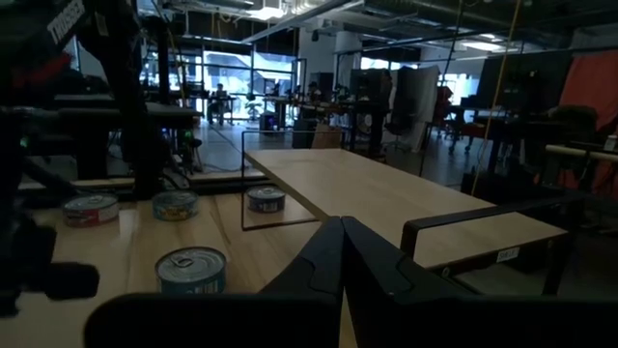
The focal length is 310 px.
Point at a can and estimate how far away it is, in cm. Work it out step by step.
Location: (189, 269)
Opposite edges: (156, 271), (224, 269)
Span in pixels = √((224 - 156)² + (271 - 269)²) = 68 px
True span ≈ 7.9 cm
Distance = focal length × true span / span in pixels = 310 × 7.9 / 68 = 36.0 cm
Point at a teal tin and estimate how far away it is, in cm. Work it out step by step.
Location: (175, 203)
Opposite edges: (153, 205), (197, 205)
Span in pixels = 197 - 153 = 44 px
True span ≈ 8.0 cm
Distance = focal length × true span / span in pixels = 310 × 8.0 / 44 = 56.4 cm
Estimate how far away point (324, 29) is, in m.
4.104
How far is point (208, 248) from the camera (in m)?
0.433
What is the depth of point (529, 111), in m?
2.644
